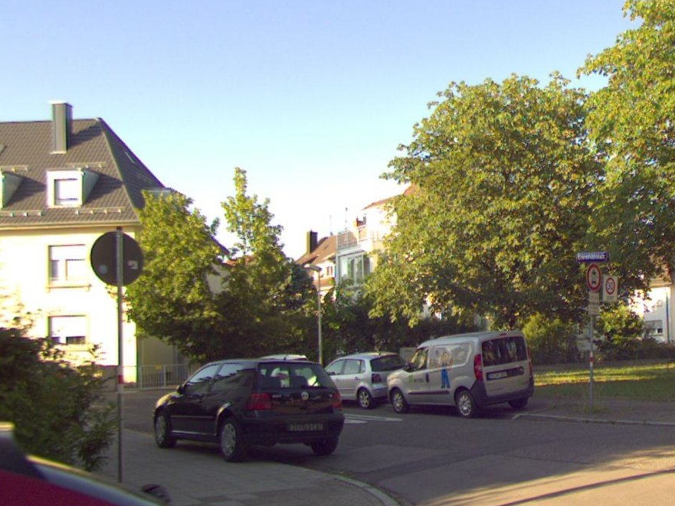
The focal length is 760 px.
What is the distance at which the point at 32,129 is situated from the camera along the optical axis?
43.4 meters

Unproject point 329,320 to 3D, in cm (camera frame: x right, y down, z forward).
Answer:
(-28, 290, 3410)

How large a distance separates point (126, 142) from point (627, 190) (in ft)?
108

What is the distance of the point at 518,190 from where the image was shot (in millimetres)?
23787

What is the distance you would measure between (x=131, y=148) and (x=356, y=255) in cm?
1368

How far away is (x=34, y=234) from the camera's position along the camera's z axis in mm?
37917

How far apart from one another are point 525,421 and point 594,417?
1.67 m

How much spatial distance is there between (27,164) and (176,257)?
1354cm

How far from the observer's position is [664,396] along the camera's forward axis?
53.8 ft

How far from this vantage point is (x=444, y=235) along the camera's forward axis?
29.2 m

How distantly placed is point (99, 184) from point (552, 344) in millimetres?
24458

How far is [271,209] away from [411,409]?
63.0 feet

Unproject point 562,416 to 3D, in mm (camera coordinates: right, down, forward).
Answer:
(4538, 3178, 14726)

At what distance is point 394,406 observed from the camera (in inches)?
757

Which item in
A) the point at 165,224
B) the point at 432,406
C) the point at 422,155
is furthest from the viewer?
the point at 165,224

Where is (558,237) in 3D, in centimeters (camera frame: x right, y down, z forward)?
(705, -49, 2352)

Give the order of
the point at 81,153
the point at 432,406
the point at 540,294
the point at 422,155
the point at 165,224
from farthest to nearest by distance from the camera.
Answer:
the point at 81,153 > the point at 165,224 > the point at 422,155 > the point at 540,294 > the point at 432,406

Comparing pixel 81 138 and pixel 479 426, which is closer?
pixel 479 426

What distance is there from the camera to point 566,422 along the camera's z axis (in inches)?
528

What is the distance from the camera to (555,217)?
920 inches

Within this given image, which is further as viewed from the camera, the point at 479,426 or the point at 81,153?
the point at 81,153

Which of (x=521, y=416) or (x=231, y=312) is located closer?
(x=521, y=416)

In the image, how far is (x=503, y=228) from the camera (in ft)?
79.5
